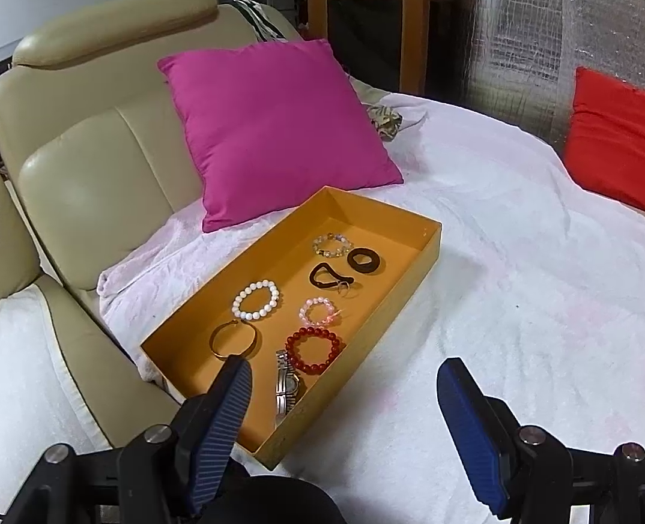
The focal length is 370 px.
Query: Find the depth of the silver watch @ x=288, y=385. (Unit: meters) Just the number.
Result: 0.380
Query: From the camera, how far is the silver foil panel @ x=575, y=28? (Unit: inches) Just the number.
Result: 28.9
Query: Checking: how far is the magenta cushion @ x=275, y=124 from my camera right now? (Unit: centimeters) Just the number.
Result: 59.6
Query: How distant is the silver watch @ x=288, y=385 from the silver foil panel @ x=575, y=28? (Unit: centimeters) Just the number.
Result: 119.3
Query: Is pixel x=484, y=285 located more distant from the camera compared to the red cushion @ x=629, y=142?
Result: No.
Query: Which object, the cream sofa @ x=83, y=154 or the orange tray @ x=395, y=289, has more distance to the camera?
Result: cream sofa
